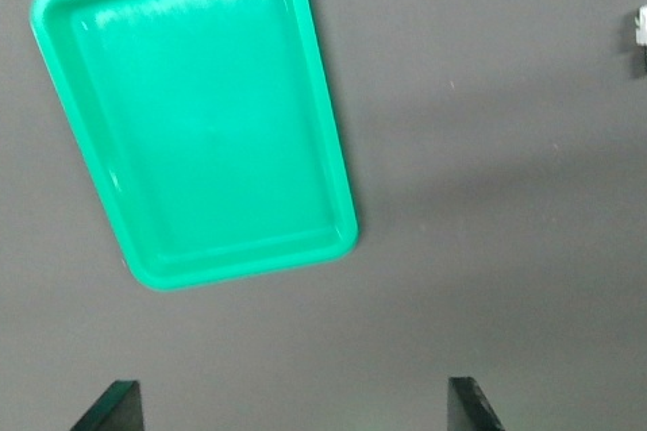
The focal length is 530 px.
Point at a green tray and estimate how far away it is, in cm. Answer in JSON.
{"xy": [183, 54], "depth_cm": 52.9}
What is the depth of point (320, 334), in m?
0.656
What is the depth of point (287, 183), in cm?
57.8
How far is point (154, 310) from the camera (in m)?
0.647
